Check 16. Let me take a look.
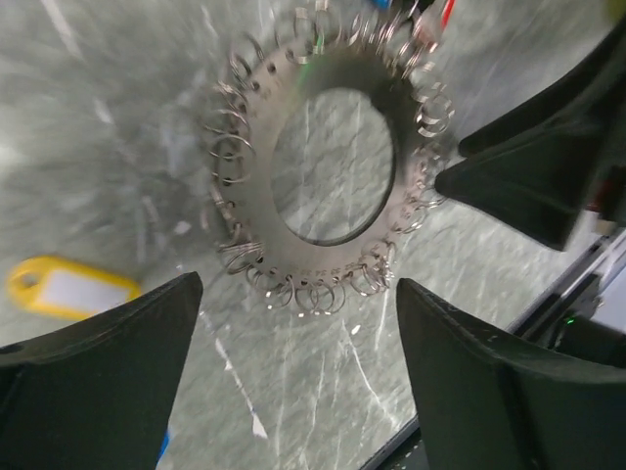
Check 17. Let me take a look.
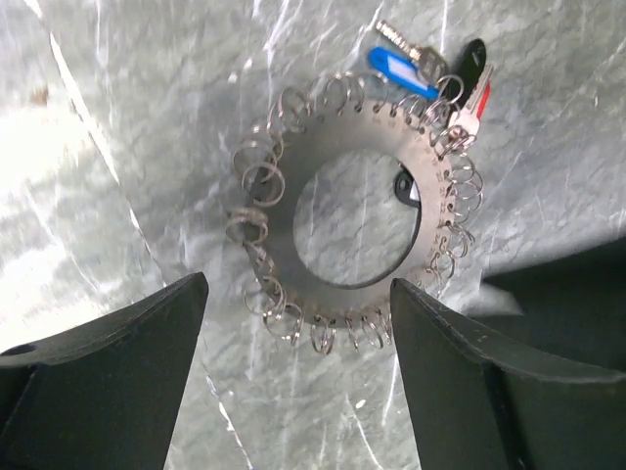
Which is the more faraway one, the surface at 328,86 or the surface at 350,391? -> surface at 350,391
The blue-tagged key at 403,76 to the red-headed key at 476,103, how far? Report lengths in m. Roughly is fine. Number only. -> 0.06
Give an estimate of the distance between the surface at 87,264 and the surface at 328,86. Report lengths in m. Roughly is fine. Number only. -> 0.15
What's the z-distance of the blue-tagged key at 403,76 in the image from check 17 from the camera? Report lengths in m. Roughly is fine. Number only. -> 0.22
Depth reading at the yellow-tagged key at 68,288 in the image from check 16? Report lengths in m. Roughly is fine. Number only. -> 0.15
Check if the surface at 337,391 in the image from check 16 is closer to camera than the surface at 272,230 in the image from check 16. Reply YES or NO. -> NO
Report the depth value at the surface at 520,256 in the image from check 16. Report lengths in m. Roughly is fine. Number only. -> 0.38
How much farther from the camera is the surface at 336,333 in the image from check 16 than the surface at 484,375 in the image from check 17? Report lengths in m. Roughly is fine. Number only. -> 0.19
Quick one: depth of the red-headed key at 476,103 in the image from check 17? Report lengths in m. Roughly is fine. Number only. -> 0.24
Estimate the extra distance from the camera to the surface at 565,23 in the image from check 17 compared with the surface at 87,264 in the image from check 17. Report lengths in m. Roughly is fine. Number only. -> 0.08
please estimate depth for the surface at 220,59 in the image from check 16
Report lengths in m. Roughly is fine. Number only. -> 0.17
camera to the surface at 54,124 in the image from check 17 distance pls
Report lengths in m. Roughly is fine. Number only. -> 0.16
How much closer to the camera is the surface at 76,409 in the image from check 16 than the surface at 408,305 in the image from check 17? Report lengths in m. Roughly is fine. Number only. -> 0.05
